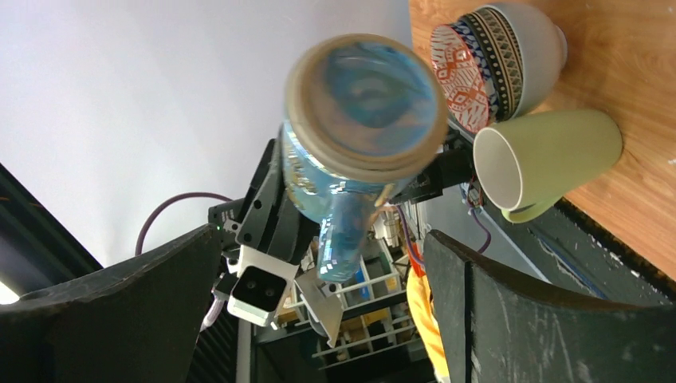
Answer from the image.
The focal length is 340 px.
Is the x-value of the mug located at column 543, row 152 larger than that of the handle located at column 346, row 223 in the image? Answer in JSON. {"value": "yes"}
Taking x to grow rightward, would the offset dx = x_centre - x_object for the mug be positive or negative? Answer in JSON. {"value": "negative"}
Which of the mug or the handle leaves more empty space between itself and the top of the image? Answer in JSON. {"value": "the handle"}
